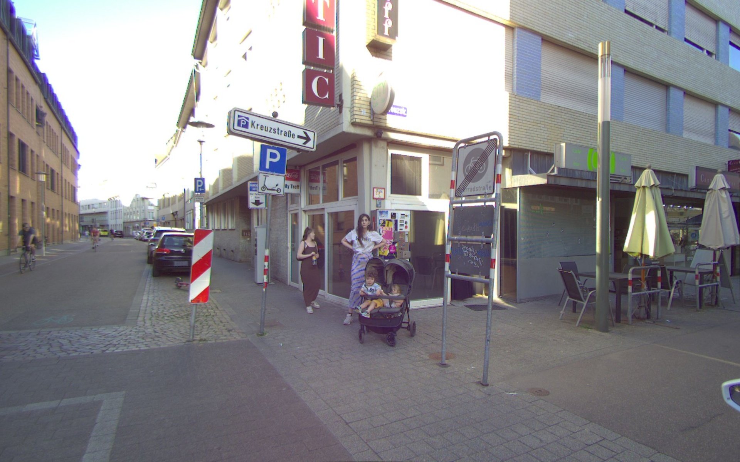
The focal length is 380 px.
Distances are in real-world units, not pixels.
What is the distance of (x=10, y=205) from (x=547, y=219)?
3094 cm

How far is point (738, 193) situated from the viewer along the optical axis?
487 inches

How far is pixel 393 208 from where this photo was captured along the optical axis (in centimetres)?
670

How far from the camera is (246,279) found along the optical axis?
36.9 feet

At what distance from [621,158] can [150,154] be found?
86.5 meters

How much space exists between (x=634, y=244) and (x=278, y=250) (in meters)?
8.57

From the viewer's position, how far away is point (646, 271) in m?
8.05

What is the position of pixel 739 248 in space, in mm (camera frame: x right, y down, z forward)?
(14785, 588, 15318)

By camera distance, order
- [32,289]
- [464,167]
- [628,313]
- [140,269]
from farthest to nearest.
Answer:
[140,269] → [32,289] → [628,313] → [464,167]

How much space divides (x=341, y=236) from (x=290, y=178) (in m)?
3.71

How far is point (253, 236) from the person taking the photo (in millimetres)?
11114

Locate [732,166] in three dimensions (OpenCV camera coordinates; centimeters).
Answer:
(1236, -224, 1306)

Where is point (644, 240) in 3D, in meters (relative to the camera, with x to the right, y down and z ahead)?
(4.75, 0.10, 6.64)

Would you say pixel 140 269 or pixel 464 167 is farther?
pixel 140 269

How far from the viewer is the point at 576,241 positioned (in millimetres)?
9440

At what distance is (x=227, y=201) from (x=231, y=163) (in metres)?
5.31

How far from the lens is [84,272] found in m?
12.8

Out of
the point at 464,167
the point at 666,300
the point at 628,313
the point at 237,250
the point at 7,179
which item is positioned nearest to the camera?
the point at 464,167

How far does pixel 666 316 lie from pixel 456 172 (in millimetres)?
5273

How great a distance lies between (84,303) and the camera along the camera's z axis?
7.51 metres

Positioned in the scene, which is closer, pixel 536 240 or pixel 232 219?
pixel 536 240

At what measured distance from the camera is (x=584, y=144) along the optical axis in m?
9.48
